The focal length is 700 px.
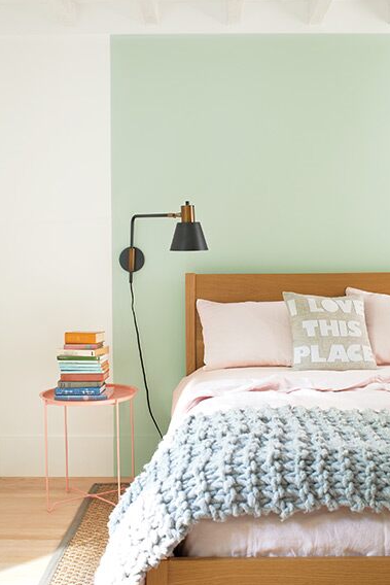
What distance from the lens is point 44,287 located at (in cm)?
361

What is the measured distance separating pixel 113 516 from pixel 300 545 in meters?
0.54

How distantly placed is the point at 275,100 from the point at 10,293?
66.4 inches

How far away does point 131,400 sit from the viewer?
3557mm

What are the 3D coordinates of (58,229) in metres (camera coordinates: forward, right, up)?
(3.60, -0.71, 0.33)

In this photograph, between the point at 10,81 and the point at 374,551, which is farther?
the point at 10,81

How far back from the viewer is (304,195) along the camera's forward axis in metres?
3.60

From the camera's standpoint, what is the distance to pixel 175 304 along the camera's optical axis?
361 cm

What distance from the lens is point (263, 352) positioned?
321cm

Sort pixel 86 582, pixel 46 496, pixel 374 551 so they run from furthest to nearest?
1. pixel 46 496
2. pixel 86 582
3. pixel 374 551

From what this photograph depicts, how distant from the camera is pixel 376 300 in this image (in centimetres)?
334

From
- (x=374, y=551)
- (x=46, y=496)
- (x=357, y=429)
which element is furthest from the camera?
(x=46, y=496)

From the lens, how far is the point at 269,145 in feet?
11.8

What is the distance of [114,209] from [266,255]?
0.82 meters

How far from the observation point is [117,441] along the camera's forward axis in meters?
3.45

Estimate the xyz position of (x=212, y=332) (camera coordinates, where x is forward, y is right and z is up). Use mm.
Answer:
(3315, 83, -189)

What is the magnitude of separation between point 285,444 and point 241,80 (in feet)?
7.67

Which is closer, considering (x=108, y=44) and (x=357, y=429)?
(x=357, y=429)

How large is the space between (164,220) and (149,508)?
6.88ft

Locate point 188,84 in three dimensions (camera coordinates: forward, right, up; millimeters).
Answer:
(3590, -32, 1064)

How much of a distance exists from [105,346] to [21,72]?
1.47 meters

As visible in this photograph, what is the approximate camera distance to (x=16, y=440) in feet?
11.9

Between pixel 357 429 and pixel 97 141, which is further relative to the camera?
pixel 97 141
